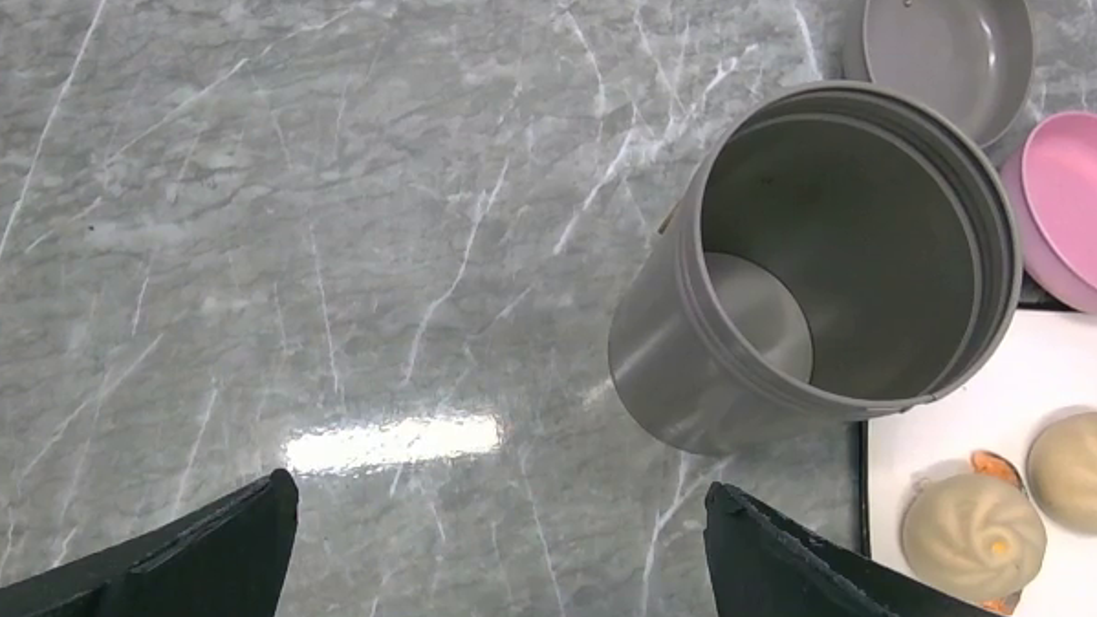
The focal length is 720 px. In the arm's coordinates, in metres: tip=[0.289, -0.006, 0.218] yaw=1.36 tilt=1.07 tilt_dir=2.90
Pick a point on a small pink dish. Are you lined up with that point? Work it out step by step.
Small pink dish: at (1061, 178)
Going straight down, the gripper lands at: (494, 525)
Error right in the picture ≈ 0.305 m
Error up in the picture ≈ 0.188 m
Picture right, in the arm's axes = (cos(yaw), sin(yaw)) = (cos(1.36), sin(1.36)) = (0.209, 0.978)
Picture up, in the arm's axes = (-sin(yaw), cos(yaw)) = (-0.978, 0.209)
Move = error right · picture right + error up · picture up = 0.305 · (0.209, 0.978) + 0.188 · (-0.978, 0.209) = (-0.120, 0.338) m
Target = tip + move = (0.289, -0.006) + (-0.120, 0.338) = (0.169, 0.332) m
Distance to move = √((-0.120)² + 0.338²) = 0.359 m
Lined up (within 0.02 m)? 0.359 ≥ 0.02, so no
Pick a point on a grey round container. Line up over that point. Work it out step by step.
Grey round container: at (845, 187)
Going straight down, the gripper lands at: (494, 525)
Error right in the picture ≈ 0.133 m
Error up in the picture ≈ 0.126 m
Picture right, in the arm's axes = (cos(yaw), sin(yaw)) = (cos(1.36), sin(1.36)) = (0.209, 0.978)
Picture up, in the arm's axes = (-sin(yaw), cos(yaw)) = (-0.978, 0.209)
Move = error right · picture right + error up · picture up = 0.133 · (0.209, 0.978) + 0.126 · (-0.978, 0.209) = (-0.095, 0.156) m
Target = tip + move = (0.289, -0.006) + (-0.095, 0.156) = (0.194, 0.150) m
Distance to move = √((-0.095)² + 0.156²) = 0.183 m
Lined up already (within 0.02 m)? 0.183 ≥ 0.02, so no
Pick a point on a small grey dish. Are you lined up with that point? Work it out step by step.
Small grey dish: at (942, 35)
Going straight down, the gripper lands at: (494, 525)
Error right in the picture ≈ 0.245 m
Error up in the picture ≈ 0.270 m
Picture right, in the arm's axes = (cos(yaw), sin(yaw)) = (cos(1.36), sin(1.36)) = (0.209, 0.978)
Picture up, in the arm's axes = (-sin(yaw), cos(yaw)) = (-0.978, 0.209)
Move = error right · picture right + error up · picture up = 0.245 · (0.209, 0.978) + 0.270 · (-0.978, 0.209) = (-0.213, 0.296) m
Target = tip + move = (0.289, -0.006) + (-0.213, 0.296) = (0.076, 0.290) m
Distance to move = √((-0.213)² + 0.296²) = 0.365 m
Lined up (within 0.02 m)? 0.365 ≥ 0.02, so no
